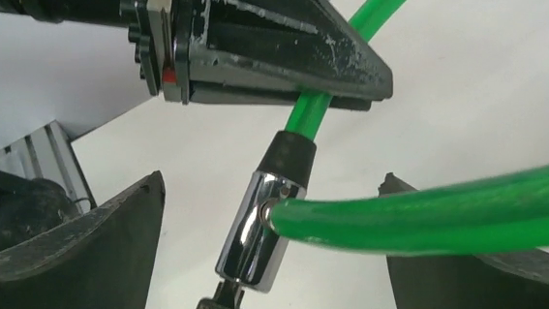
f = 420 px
<question>What's the remaining forward stroke to the black collar located at (293,157)?</question>
<answer>0.007 m</answer>
<question>teleop check: sideways distance from claw to the black collar located at (293,157)?</question>
<answer>right: 0.008 m</answer>
<question>Which direction and how far sideways to align the fingertips with the chrome lock cylinder located at (258,227)?</question>
<answer>left: 0.005 m</answer>
